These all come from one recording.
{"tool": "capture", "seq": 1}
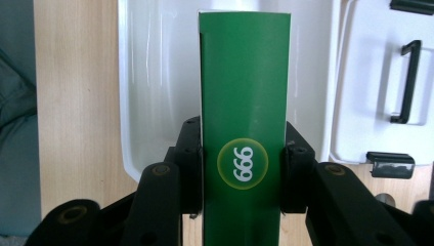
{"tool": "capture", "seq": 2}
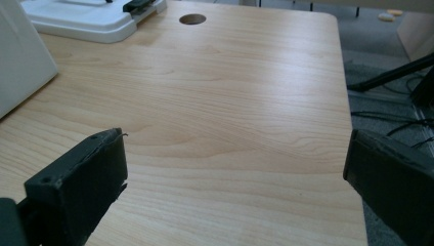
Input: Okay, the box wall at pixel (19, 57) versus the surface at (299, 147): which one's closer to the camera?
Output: From the camera's viewpoint, the closer of the box wall at pixel (19, 57) and the surface at (299, 147) is the surface at (299, 147).
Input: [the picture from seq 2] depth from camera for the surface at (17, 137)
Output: The camera is separated from the surface at (17, 137) by 22.2 centimetres.
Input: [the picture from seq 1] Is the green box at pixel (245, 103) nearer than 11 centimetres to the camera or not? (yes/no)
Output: yes
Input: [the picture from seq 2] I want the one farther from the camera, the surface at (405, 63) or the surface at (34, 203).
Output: Of the surface at (405, 63) and the surface at (34, 203), the one with the larger depth is the surface at (405, 63).
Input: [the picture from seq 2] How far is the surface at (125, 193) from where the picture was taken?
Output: Relative to the camera, the surface at (125, 193) sits at a depth of 17.8 centimetres.
